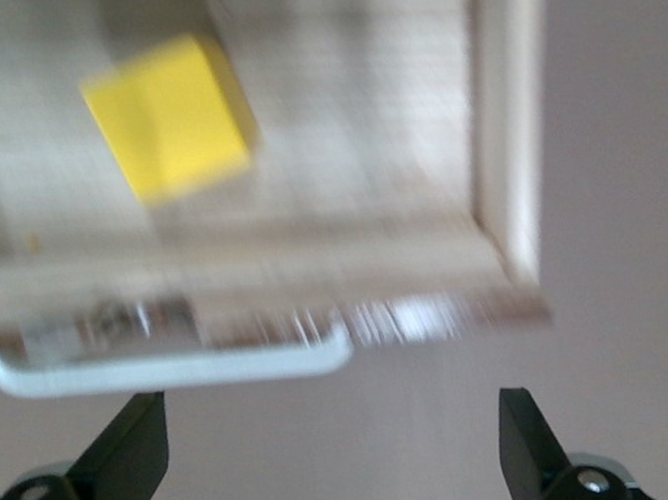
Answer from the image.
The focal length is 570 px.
Q: How far in front of the tool tip does the handle at <157, 373> sit along the tool axis, ignoring sideways offset in inches?
A: Only counting the approach direction, the handle at <157, 373> is forward of the fingertip plane by 3 inches.
Q: lateral/vertical alignment correction for the yellow block at <173, 117>
Give it in inches.
A: Relative to where the gripper currently aims, the yellow block at <173, 117> lies 3 inches left and 3 inches up.
Q: Advance the TCP 1.2 inches along its approach direction: would it remain short of the yellow block at <173, 117>? Write 1 for yes and 0 for no.
A: 1
Q: Does the handle at <157, 373> lie left or right of the jaws?
A: To center on the handle at <157, 373>, the arm must translate left.
